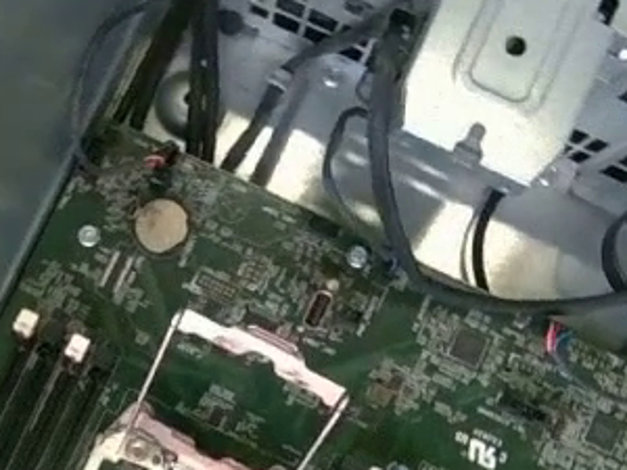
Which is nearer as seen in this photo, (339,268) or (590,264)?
(339,268)

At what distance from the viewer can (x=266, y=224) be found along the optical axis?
0.316 metres

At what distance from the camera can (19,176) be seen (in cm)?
26.1

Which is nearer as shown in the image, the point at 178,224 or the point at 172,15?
the point at 178,224

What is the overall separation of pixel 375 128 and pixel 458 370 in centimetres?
10.6

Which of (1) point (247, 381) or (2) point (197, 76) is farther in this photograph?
(2) point (197, 76)

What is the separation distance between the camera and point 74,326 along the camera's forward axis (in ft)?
0.977

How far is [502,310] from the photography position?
0.313 m

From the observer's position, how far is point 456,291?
311 millimetres

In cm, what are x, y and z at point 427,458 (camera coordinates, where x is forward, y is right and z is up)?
(30.6, 4.2, -8.2)

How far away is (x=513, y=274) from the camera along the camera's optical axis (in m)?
0.339

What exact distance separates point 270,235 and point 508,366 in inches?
3.97

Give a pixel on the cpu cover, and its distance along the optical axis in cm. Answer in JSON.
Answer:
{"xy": [256, 364], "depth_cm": 30.5}

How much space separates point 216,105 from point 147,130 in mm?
30

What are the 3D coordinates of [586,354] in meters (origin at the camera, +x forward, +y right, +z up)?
(0.323, 0.100, -0.045)

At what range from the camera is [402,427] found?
12.11 inches

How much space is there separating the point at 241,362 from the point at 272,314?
21 millimetres

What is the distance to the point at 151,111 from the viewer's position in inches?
13.27
